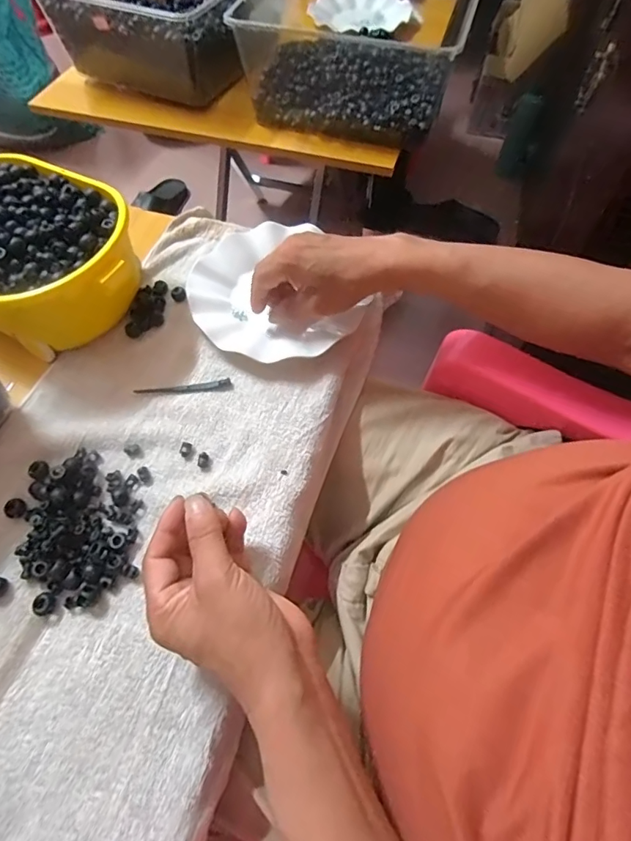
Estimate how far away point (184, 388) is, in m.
0.46
